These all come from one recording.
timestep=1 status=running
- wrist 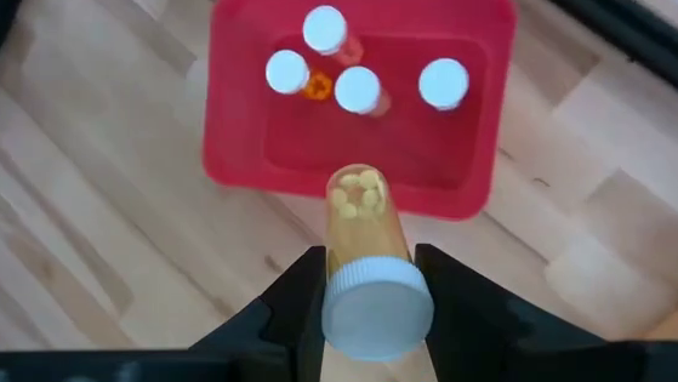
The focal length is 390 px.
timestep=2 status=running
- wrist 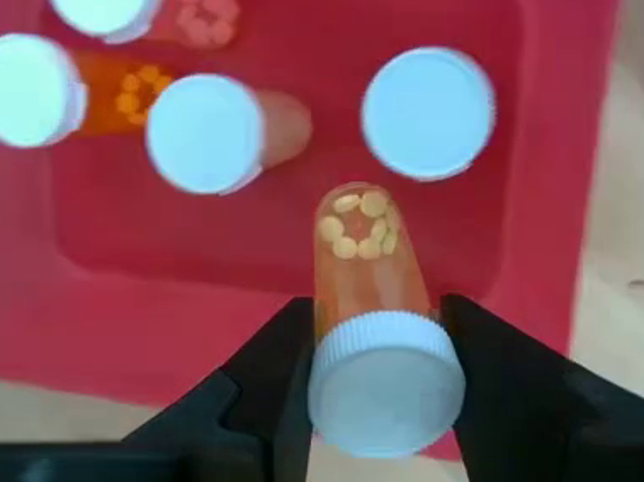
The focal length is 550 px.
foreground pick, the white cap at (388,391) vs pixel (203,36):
the white cap at (388,391)
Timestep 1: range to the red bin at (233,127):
29 cm
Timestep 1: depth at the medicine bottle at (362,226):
11 cm
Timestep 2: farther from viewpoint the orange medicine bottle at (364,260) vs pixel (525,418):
the orange medicine bottle at (364,260)
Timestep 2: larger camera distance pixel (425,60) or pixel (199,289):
pixel (199,289)
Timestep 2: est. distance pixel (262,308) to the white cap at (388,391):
12 cm
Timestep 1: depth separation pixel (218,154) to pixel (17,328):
17 cm
